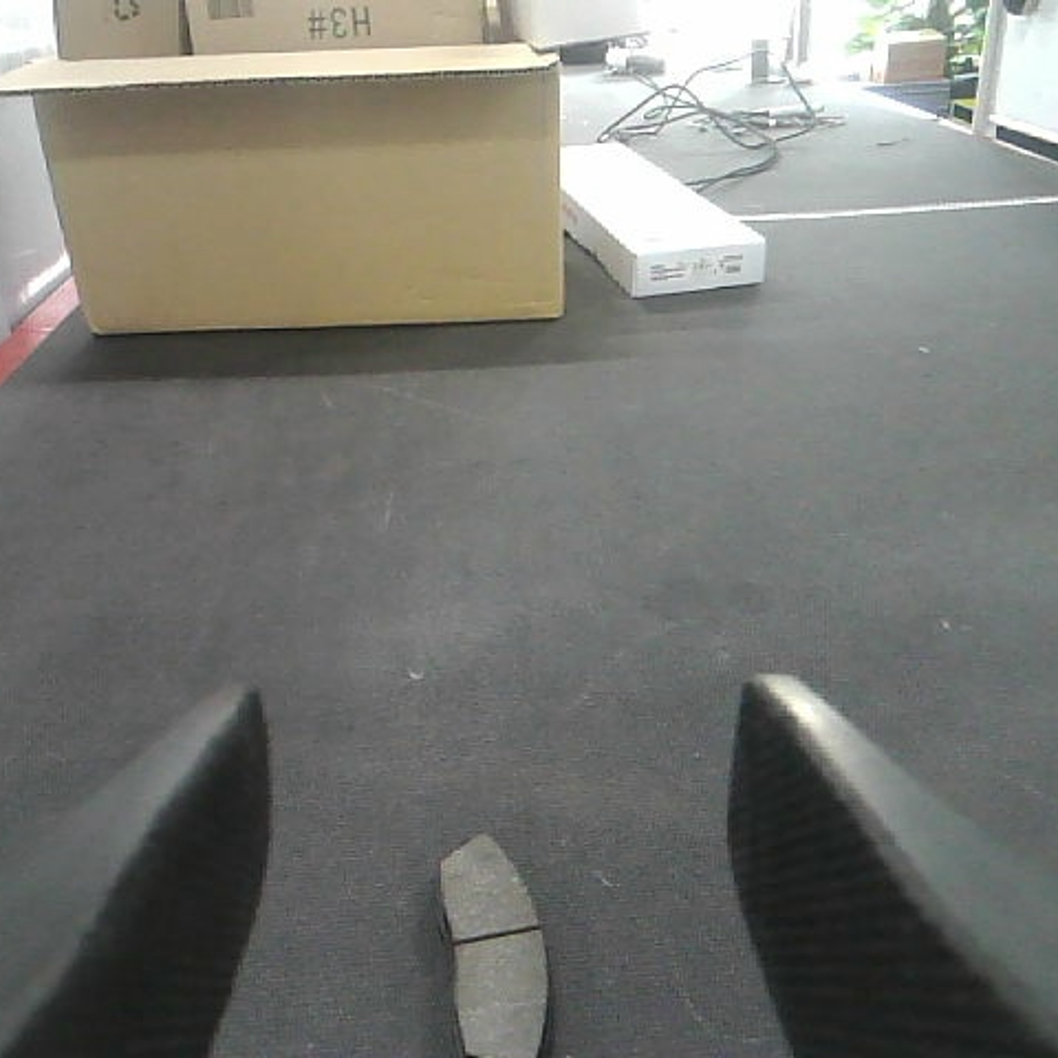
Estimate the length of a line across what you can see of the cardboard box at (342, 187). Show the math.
Actual span ≈ 44.6 cm
Edge pixels: (55, 197), (555, 180)
Span in pixels = sqrt((555 - 55)^2 + (197 - 180)^2) = 500 px
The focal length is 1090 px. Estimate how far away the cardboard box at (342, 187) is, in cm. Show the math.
Distance from the camera = focal length * actual span / span in pixels = 1090 * 44.6 / 500 = 97.2 cm
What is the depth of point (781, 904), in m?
0.11
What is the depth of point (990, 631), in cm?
56.3
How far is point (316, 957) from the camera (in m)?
0.40
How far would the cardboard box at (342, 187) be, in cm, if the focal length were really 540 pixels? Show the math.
Distance from the camera = focal length * actual span / span in pixels = 540 * 44.6 / 500 = 48.2 cm
